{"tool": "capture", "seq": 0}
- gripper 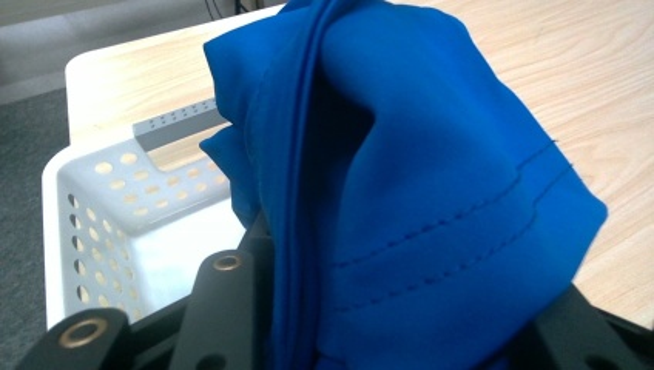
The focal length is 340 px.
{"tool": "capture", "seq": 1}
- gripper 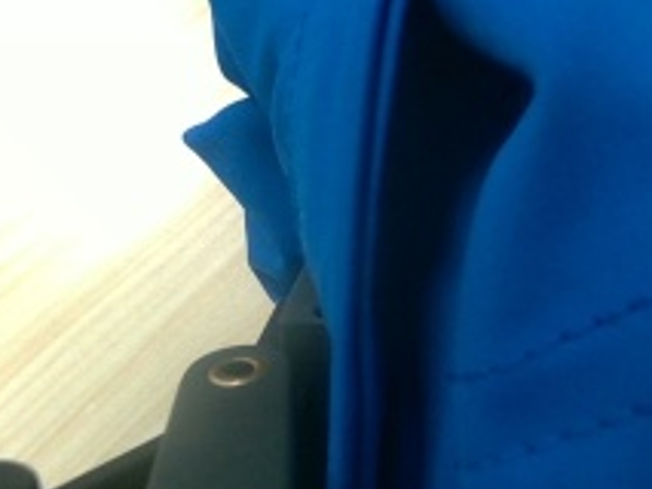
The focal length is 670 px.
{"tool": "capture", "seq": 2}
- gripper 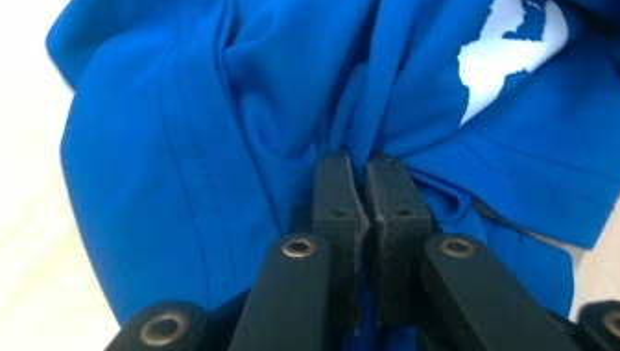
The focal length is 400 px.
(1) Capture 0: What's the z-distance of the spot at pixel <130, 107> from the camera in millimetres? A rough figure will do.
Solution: Around 313 mm
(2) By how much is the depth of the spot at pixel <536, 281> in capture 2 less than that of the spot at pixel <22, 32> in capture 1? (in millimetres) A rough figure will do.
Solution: 244 mm
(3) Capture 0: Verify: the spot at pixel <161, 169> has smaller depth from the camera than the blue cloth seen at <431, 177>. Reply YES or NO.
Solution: NO
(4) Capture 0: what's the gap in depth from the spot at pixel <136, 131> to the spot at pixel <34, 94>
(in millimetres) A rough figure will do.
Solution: Around 1120 mm
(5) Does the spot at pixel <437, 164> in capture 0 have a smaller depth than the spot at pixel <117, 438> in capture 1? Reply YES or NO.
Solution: YES
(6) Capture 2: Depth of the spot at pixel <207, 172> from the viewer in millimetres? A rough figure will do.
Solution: Around 94 mm
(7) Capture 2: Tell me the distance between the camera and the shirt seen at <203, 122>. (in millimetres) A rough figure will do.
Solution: Around 96 mm
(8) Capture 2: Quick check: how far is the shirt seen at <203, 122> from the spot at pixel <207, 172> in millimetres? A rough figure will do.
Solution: Around 12 mm
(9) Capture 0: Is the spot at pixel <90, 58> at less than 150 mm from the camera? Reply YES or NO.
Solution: NO
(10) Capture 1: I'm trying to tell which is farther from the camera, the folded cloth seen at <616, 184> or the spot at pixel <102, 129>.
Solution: The spot at pixel <102, 129>
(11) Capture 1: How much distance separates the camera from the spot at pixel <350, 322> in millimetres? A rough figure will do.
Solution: Around 75 mm
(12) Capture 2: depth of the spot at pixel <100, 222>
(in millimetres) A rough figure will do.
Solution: Around 92 mm
